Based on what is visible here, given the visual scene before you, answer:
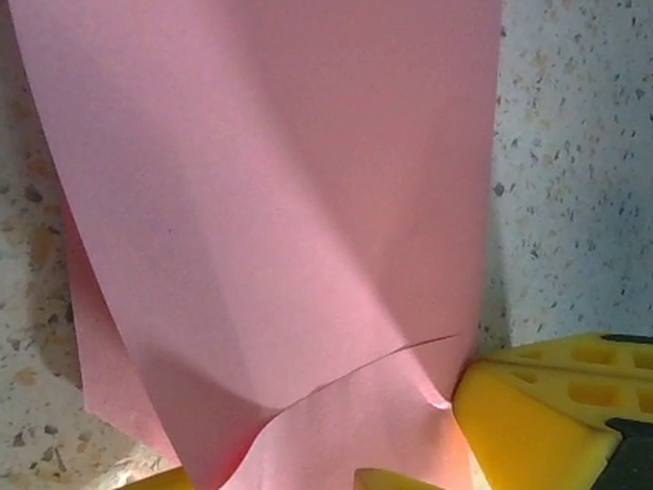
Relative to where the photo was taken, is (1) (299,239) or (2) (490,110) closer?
(1) (299,239)

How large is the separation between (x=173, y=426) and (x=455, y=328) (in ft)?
0.243

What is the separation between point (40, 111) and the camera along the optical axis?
3.25 inches

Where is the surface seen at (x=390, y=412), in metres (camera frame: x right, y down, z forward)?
(0.014, 0.038, 0.135)

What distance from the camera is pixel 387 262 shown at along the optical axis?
0.129 metres

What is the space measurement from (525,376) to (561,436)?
20 millimetres

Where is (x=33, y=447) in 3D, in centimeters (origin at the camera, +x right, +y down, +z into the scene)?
(-4.5, 3.1, 8.7)

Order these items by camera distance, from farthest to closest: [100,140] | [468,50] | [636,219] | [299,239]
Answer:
[636,219]
[468,50]
[299,239]
[100,140]

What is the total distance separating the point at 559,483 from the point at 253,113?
94mm

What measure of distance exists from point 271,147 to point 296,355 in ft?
0.132

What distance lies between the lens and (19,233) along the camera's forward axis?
0.083m

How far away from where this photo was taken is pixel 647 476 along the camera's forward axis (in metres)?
0.115

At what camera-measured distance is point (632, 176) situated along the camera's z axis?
194 mm

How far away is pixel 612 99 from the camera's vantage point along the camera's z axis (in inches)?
7.10

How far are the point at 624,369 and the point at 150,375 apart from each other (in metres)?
0.105

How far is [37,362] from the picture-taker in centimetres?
8.6

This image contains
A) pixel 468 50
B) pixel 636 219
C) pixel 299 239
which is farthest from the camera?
pixel 636 219

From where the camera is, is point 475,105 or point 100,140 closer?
point 100,140

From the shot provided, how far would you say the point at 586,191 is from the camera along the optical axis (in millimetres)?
178

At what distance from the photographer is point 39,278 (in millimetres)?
85

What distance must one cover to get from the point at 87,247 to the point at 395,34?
2.91 inches

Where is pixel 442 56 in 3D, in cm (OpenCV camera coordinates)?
(2.5, -4.0, 13.3)
